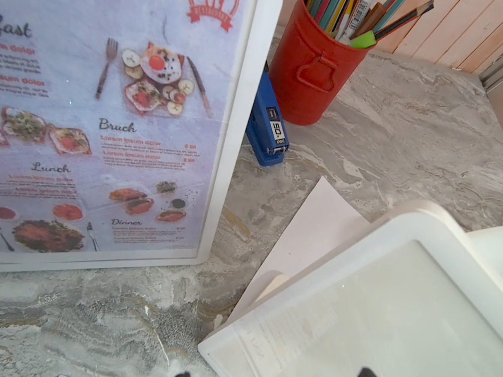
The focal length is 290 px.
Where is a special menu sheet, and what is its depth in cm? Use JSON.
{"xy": [53, 70], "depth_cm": 12.0}
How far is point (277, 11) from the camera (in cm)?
12.1
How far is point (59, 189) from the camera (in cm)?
16.7
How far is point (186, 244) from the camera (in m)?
0.24
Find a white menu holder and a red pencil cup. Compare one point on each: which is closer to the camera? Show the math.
White menu holder: pixel (465, 335), depth: about 9.9 cm
Red pencil cup: pixel (313, 65), depth: about 29.8 cm
Comparison: 9.9 < 29.8
Answer: white menu holder
